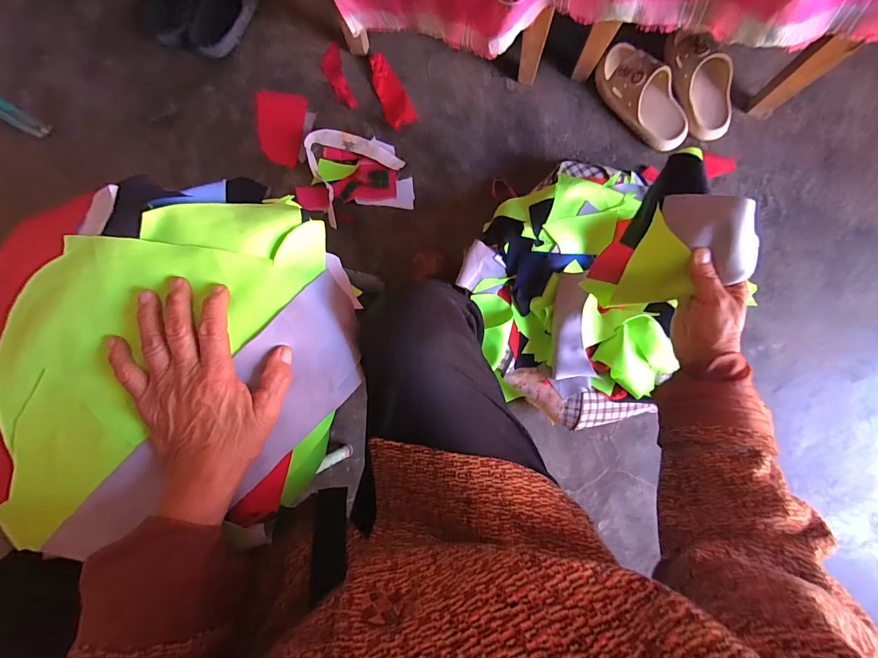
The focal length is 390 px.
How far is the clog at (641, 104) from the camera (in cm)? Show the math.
Opposite edges: (604, 53), (687, 135)
Real size ≈ 22.3 cm
Size in pixels = √((687 − 604)² + (135 − 53)²) = 117 px
Distance from the camera = focal length × real size / size in pixels = 390 × 22.3 / 117 = 74.3 cm
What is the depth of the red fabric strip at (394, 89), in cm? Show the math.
Opposite edges: (374, 53), (404, 125)
Real size ≈ 16.0 cm
Size in pixels = √((404 − 374)² + (125 − 53)²) = 78 px
Distance from the camera = focal length × real size / size in pixels = 390 × 16.0 / 78 = 80.0 cm
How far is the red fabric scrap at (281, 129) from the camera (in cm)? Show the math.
Opposite edges: (282, 92), (282, 166)
Real size ≈ 15.3 cm
Size in pixels = 166 − 92 = 74 px
Distance from the camera = focal length × real size / size in pixels = 390 × 15.3 / 74 = 80.6 cm
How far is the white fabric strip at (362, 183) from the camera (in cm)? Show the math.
Opposite edges: (296, 188), (413, 188)
Real size ≈ 23.7 cm
Size in pixels = 413 − 296 = 117 px
Distance from the camera = focal length × real size / size in pixels = 390 × 23.7 / 117 = 79.0 cm
